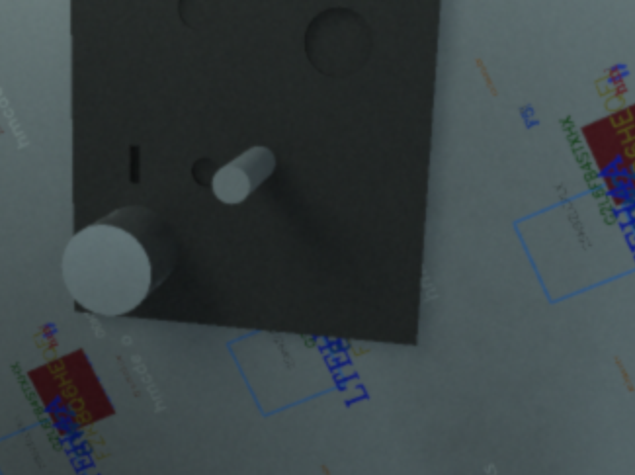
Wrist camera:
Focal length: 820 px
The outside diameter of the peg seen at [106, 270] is 4.9 cm.
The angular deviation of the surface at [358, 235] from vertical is 90°.
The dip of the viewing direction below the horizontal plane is 74°.
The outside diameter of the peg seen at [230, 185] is 1.8 cm.
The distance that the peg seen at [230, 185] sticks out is 6.6 cm.
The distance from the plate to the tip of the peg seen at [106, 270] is 4.7 cm.
